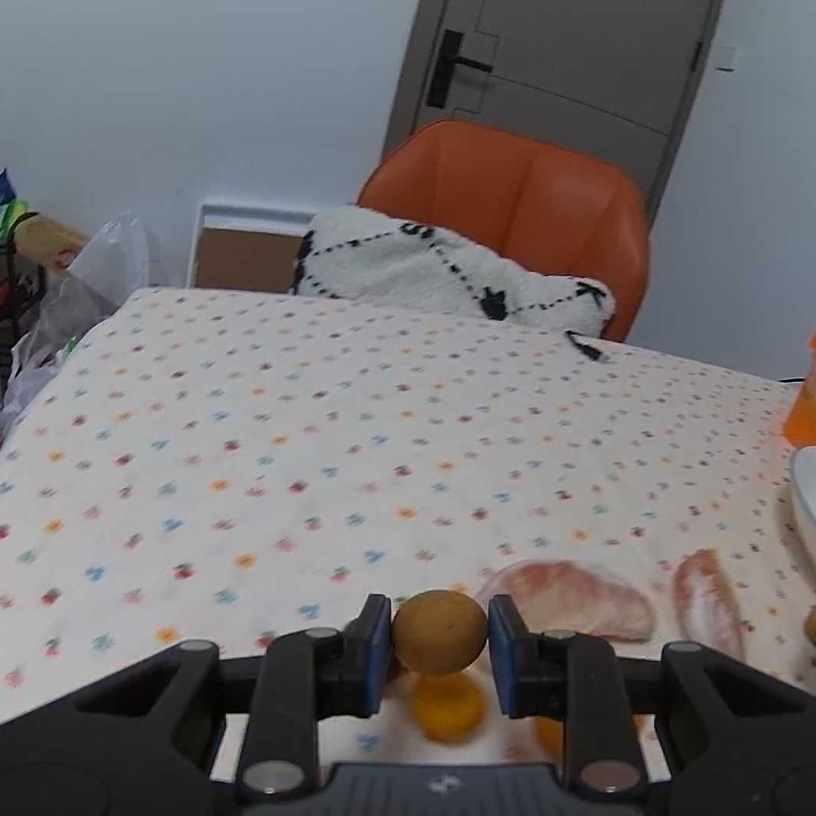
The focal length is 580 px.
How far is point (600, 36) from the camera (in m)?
1.233
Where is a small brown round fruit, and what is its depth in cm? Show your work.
Pixel: (438, 627)
Opposite edges: (439, 590), (439, 675)
Size in the image = 675 - 590 = 85 px
Physical size ≈ 2.2 cm
Depth = focal length × physical size / size in the image = 580 × 2.2 / 85 = 15.0 cm
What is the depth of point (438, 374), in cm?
38.2
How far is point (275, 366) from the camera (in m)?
0.343
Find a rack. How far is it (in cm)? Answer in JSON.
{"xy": [25, 289], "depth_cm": 126.6}
